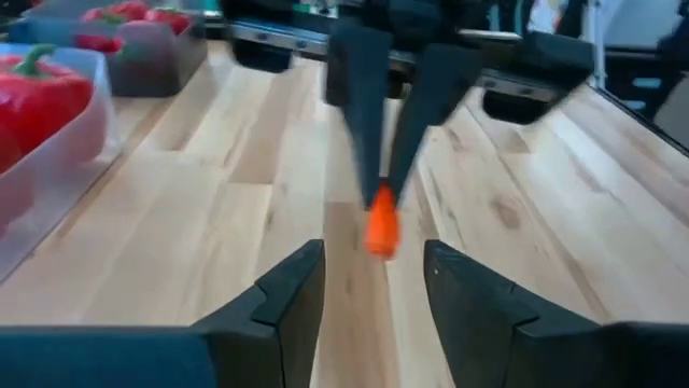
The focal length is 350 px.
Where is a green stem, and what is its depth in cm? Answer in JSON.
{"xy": [27, 69], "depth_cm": 24.0}
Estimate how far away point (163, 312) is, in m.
0.199
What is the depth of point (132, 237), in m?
0.240
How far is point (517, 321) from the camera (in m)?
0.059
